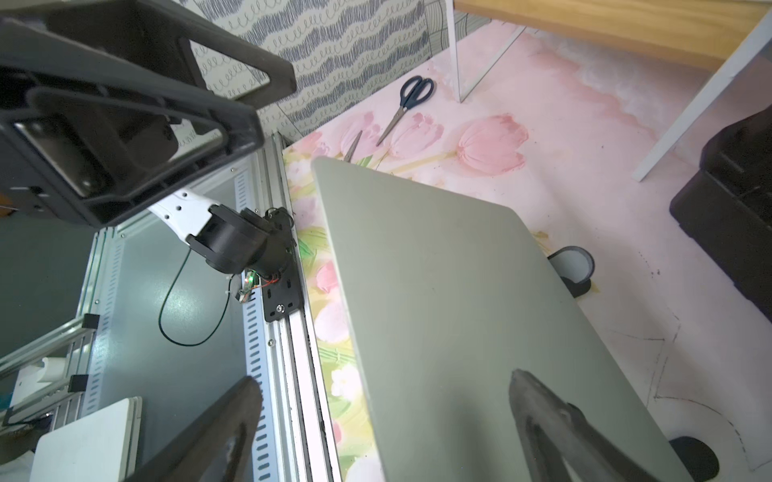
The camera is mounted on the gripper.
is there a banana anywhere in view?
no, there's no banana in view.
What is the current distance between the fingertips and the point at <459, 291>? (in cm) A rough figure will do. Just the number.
7
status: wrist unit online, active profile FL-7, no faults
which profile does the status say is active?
FL-7
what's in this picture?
a tilted view of a floral-covered surface with a big grey-green panel, scissors and a roll of tape on it, next to a metal-framed rig with a robot arm part and black gripper pieces in the foreground.
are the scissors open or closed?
the scissors look closed.
